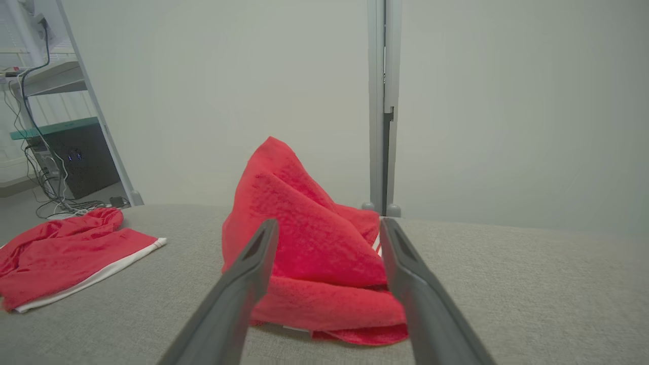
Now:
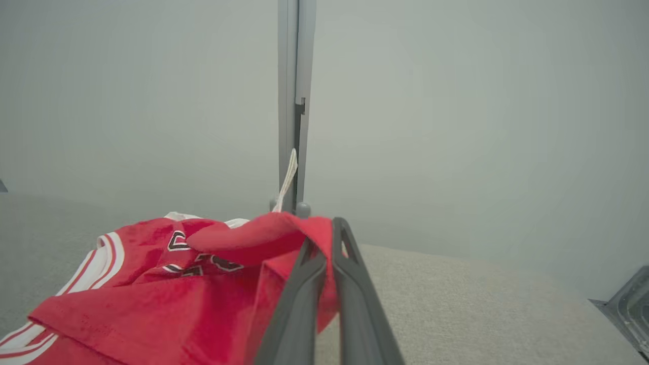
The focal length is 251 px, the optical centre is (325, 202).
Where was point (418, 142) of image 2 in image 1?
[511, 130]
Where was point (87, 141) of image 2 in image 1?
[214, 168]
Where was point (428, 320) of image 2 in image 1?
[566, 269]
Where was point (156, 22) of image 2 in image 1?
[270, 66]
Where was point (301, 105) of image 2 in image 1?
[390, 114]
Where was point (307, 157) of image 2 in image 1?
[396, 161]
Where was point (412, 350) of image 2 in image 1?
[557, 288]
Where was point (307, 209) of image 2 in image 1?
[397, 209]
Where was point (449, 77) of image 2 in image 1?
[538, 62]
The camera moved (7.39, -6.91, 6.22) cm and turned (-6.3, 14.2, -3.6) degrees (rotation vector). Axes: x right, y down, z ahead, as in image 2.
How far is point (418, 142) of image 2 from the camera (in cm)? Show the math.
In image 1: (511, 130)
Lens distortion: small
With the camera's turn undone = (511, 130) rotated by (6.3, -14.2, 3.6) degrees = (437, 120)
Shift in y = 120 - 142 = -22 px
Pixels from centre = 120 - 202 = -82 px
Depth = (focal length * move down - pixels from centre * move ahead) / shift = (251 * (-6.91) - (-82) * 6.22) / (-22) = (-1734.41 - (-510.04)) / (-22) = -1224.37 / (-22) = 55.7 cm
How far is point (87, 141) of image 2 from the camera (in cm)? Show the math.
In image 1: (214, 168)
Lens distortion: too large to triangulate
Depth by eye ≈ 64.7 cm
